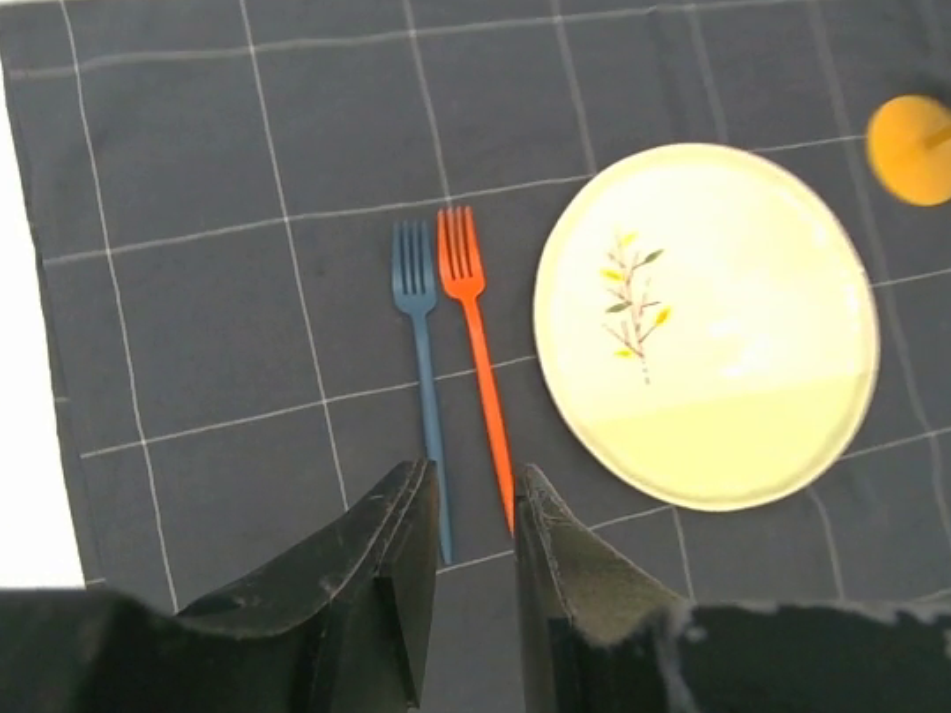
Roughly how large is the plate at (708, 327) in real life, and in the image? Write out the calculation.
True span ≈ 21.1 cm
Opposite edges: (705, 145), (705, 509)
Apparent span = 509 − 145 = 364 px
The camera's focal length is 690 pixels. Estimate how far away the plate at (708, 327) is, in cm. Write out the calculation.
Distance from the camera = focal length × true span ÷ apparent span = 690 × 21.1 ÷ 364 = 40.0 cm
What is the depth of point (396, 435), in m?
0.36
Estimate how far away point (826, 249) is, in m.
0.41
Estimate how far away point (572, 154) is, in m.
0.40
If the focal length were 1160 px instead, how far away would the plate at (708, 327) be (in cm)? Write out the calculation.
Distance from the camera = focal length × true span ÷ apparent span = 1160 × 21.1 ÷ 364 = 67.2 cm
